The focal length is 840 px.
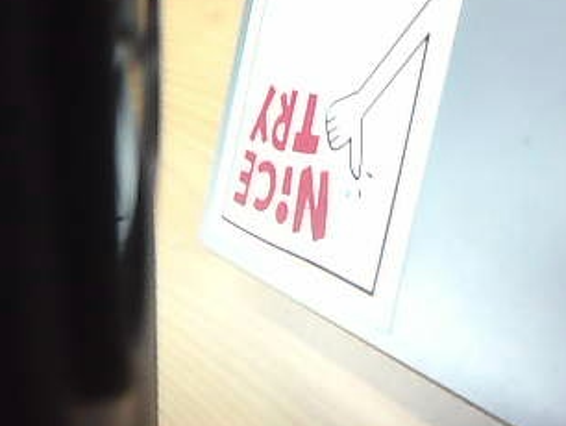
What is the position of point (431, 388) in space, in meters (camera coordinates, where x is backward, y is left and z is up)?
(-0.203, -0.034, -0.040)

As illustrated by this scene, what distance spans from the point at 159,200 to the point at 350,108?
6.22 inches

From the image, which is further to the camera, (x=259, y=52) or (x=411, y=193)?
(x=259, y=52)

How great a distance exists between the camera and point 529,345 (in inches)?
6.11

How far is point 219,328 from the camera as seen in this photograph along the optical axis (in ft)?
0.955

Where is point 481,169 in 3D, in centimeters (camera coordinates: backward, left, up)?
(-16.8, -3.8, 0.9)

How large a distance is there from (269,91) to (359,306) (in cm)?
7.4

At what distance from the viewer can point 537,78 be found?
0.520ft

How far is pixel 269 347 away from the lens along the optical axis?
263mm

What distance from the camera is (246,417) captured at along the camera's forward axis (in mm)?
269

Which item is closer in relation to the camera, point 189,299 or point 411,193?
point 411,193

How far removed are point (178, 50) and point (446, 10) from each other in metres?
0.189

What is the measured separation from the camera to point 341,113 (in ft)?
0.684

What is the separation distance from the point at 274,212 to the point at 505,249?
8.1 centimetres

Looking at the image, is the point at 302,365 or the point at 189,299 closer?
the point at 302,365

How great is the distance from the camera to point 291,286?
0.721ft

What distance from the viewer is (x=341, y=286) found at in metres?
0.202

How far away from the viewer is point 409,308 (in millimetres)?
182

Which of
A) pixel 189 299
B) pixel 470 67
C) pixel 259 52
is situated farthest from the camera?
pixel 189 299

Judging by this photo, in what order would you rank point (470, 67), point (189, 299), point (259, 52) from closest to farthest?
point (470, 67)
point (259, 52)
point (189, 299)

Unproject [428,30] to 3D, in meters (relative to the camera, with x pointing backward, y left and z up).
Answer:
(-0.185, -0.031, 0.040)

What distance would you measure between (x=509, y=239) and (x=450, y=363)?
1.09 inches
